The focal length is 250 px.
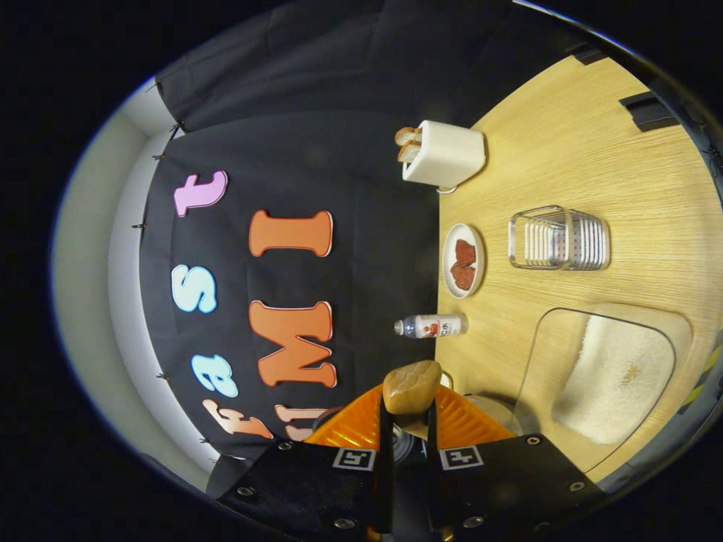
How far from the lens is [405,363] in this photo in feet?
2.800

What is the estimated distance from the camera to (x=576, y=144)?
19.6 centimetres

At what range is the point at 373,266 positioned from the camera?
0.835 metres

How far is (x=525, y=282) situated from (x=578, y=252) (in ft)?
0.696

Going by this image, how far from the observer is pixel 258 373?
81.5cm

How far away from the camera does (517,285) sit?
1.298ft

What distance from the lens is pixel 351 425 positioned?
0.081m

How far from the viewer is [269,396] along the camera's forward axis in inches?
32.25

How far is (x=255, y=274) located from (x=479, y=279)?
0.721m

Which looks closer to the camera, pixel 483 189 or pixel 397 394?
pixel 397 394

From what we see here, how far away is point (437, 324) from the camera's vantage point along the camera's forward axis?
581mm

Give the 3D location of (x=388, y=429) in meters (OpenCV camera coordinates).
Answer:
(0.008, 0.074, 0.079)

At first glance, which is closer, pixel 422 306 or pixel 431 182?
pixel 431 182

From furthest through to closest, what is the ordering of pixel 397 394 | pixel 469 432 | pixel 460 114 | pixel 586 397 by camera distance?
1. pixel 460 114
2. pixel 586 397
3. pixel 397 394
4. pixel 469 432

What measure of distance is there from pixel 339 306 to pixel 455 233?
0.471 metres

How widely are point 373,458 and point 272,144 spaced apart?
1.025 m

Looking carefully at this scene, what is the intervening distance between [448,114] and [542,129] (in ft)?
1.943

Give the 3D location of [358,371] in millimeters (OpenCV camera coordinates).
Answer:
(-26, 428, 840)

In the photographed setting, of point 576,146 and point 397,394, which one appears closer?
point 397,394

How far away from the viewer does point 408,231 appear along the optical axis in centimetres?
83.7

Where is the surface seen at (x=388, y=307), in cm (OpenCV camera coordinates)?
(9.6, 14.7, 84.2)

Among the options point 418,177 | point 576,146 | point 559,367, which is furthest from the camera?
point 418,177

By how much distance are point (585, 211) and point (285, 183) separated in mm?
871
